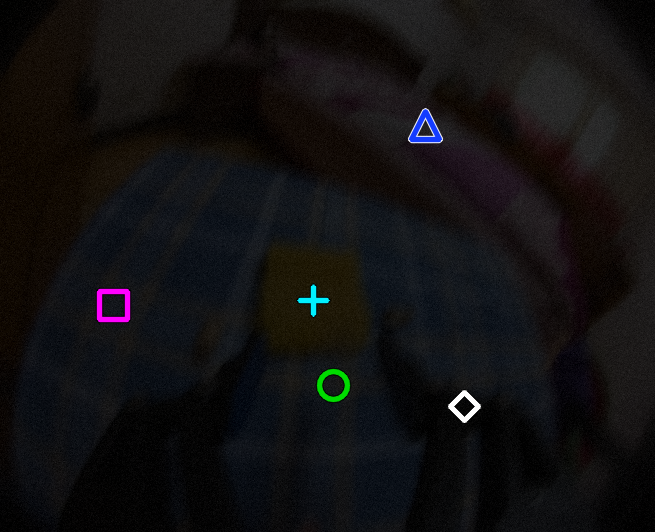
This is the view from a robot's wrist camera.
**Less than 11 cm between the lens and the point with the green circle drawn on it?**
Nope.

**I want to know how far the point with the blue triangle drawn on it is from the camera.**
109.1 cm.

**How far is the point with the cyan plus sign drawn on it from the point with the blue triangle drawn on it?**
132.6 cm.

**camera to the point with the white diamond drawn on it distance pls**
6.4 cm.

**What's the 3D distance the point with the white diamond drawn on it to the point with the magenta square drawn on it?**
20.9 cm.

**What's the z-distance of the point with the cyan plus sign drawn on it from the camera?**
17.2 cm.

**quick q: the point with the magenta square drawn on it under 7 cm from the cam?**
Nope.

